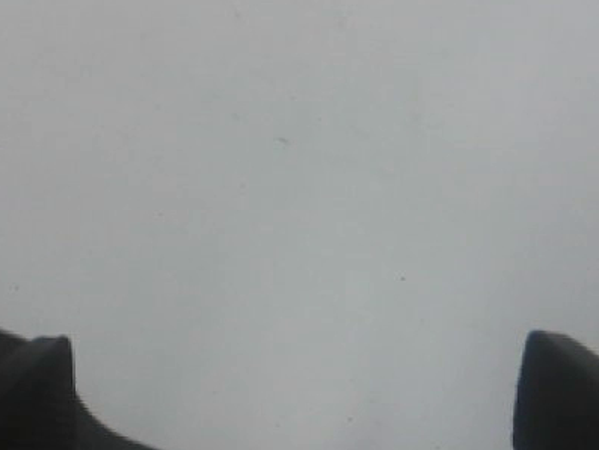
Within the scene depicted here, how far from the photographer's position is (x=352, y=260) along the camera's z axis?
0.381 meters

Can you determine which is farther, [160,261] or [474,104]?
[474,104]

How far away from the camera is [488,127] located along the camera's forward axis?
41.1 cm

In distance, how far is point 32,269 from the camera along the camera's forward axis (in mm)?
368

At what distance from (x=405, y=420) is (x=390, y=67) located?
0.620ft

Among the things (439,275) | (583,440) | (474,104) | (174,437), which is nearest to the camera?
(583,440)

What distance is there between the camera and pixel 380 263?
381mm

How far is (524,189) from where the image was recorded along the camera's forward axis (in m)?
0.401

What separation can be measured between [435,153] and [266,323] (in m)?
0.129

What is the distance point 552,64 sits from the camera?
42.8 centimetres

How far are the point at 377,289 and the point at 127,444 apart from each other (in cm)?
13.8

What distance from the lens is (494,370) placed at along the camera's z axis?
368 mm

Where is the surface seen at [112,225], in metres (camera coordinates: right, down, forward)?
(-0.094, 0.000, 0.377)

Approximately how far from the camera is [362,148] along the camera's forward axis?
15.78 inches

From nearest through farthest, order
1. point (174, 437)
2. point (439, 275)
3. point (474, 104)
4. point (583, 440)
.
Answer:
point (583, 440) < point (174, 437) < point (439, 275) < point (474, 104)

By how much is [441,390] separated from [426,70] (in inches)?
6.85

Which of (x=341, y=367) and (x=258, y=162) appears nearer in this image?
(x=341, y=367)

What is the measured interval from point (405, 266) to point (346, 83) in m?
0.107

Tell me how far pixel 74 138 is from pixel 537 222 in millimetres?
245

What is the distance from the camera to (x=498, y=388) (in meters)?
0.366

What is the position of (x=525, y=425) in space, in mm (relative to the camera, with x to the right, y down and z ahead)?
(35, 31, 120)

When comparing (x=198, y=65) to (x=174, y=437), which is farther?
(x=198, y=65)

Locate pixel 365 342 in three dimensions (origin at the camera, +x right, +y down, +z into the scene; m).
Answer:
(0.032, 0.057, 0.368)
